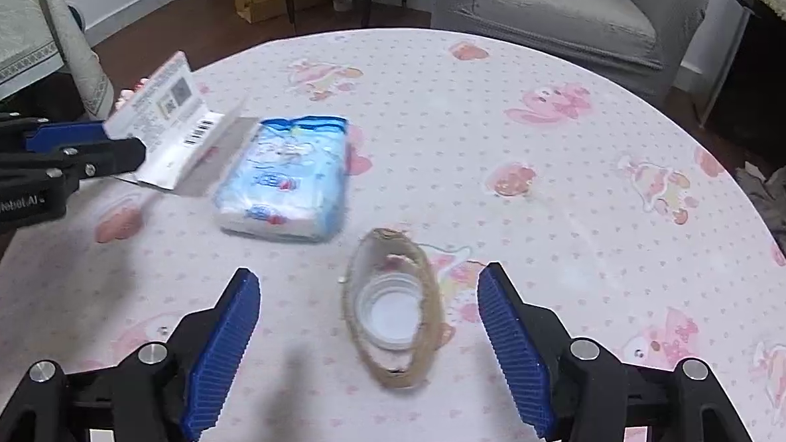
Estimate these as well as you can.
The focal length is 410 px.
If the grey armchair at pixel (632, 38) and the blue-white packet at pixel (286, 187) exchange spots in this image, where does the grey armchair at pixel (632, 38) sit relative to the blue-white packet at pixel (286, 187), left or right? left
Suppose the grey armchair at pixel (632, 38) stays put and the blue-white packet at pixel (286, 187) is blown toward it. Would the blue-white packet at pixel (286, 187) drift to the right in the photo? yes
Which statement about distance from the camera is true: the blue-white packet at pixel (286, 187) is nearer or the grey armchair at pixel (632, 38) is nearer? the blue-white packet is nearer
